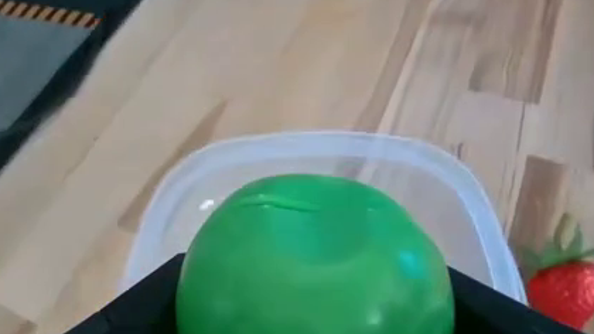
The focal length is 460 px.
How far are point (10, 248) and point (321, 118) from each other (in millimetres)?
209

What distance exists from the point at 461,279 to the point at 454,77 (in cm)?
24.9

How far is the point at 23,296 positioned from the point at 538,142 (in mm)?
312

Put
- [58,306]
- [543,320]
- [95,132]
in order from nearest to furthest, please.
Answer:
[543,320] < [58,306] < [95,132]

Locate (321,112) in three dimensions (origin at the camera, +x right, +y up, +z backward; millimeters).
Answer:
(15, 35, -303)

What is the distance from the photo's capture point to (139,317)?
7.0 centimetres

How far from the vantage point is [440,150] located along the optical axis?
277 mm

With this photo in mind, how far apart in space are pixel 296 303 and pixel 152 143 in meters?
0.252

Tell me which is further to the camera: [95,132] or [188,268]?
[95,132]

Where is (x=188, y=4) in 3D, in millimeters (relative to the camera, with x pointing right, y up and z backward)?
(-89, 132, -376)

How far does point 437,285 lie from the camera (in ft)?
0.249

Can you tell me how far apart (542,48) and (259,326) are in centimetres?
32.2

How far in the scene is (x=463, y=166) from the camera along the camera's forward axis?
0.270 meters

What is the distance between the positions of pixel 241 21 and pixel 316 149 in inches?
5.37

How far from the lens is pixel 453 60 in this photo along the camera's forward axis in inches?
12.69

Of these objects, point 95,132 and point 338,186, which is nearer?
point 338,186

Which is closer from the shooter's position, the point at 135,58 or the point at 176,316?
the point at 176,316

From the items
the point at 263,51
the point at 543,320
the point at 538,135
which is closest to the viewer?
the point at 543,320

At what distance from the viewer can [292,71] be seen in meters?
0.326

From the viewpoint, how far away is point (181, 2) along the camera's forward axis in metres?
0.379

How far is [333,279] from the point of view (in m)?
0.071

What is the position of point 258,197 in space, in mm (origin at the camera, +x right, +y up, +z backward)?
(-7, -6, -82)

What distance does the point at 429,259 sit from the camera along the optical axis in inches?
3.06
